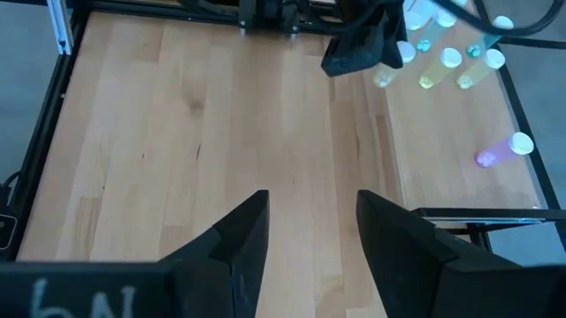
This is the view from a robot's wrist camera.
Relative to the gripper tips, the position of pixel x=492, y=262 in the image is lower.
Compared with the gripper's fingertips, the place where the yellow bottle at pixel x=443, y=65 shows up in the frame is higher.
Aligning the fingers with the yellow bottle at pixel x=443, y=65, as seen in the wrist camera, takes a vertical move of 38 mm up.
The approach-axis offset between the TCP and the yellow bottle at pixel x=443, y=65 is 296 mm.
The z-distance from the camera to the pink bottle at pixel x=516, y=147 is 336 mm.
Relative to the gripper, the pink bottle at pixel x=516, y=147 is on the right.
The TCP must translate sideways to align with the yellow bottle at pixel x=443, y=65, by 203 mm right.
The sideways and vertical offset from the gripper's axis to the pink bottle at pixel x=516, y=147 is 269 mm right and 51 mm down.
